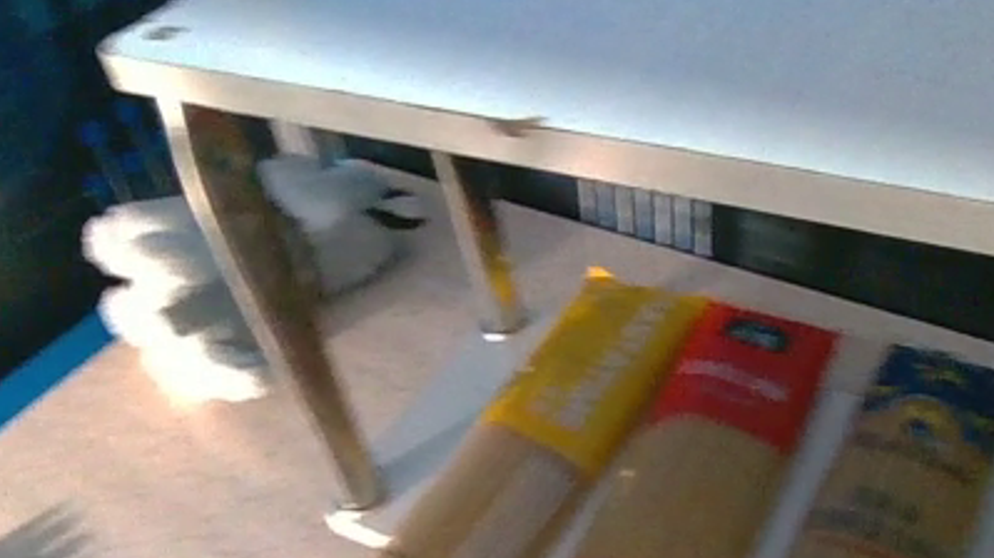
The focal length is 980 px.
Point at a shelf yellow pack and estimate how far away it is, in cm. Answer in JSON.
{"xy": [477, 529], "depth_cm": 49.9}
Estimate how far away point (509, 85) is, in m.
0.31
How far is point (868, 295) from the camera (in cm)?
72.5
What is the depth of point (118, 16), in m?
0.78
